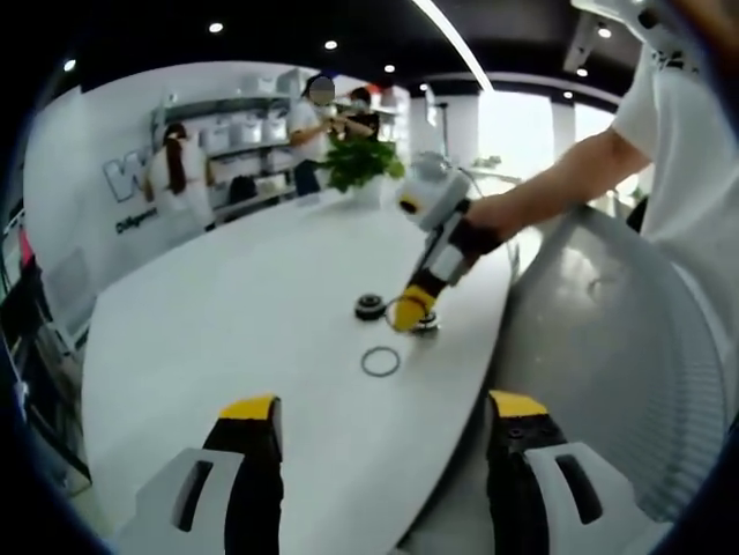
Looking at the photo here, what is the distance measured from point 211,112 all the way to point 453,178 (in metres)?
2.804

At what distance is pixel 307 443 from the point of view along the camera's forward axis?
0.610ft

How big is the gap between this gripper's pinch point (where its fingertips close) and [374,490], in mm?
113

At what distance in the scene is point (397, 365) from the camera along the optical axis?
26.8 centimetres

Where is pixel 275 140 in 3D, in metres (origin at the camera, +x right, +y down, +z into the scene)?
(-1.040, -1.450, 2.027)

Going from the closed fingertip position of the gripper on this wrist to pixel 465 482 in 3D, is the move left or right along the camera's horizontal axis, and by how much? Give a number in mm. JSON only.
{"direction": "right", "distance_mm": 69}

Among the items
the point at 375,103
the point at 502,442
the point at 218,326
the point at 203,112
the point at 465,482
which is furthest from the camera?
the point at 375,103

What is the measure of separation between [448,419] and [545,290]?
242mm

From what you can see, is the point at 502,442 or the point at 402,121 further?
the point at 402,121

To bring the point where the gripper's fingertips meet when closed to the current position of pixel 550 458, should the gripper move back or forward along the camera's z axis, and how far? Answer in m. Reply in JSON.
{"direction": "back", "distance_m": 0.068}

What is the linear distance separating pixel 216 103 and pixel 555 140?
5576 millimetres

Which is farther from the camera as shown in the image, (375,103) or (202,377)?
(375,103)

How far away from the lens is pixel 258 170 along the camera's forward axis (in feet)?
8.321

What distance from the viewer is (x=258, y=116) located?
7.104ft

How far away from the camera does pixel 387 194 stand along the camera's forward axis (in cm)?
118.0

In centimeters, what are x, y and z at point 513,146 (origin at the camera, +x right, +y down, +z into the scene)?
(280.0, -284.6, 394.5)

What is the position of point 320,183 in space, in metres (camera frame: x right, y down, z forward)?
(-0.384, -0.670, 1.514)

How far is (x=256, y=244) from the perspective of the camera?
2.239ft

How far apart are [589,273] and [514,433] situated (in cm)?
26.6

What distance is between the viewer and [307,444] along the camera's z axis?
0.606 feet

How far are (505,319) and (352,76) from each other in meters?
4.577

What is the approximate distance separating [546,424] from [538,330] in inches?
9.70

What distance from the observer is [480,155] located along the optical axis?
14.482ft

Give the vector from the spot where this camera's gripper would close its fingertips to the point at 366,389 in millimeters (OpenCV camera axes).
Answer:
(-15, 52, 126)

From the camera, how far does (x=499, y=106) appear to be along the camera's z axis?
12.154ft

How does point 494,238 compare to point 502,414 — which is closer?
point 502,414

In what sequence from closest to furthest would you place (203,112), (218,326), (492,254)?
(218,326) < (492,254) < (203,112)
